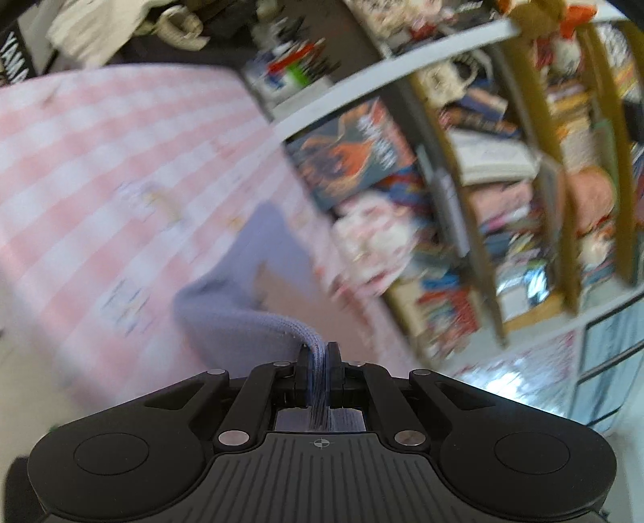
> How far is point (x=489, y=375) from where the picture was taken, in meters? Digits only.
1.394
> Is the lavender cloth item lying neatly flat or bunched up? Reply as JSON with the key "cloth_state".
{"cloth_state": "bunched up"}
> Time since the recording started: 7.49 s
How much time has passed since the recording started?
7.49 s
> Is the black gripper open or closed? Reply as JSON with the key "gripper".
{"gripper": "closed"}
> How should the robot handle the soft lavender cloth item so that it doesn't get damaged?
Grip gently, lift without yanking
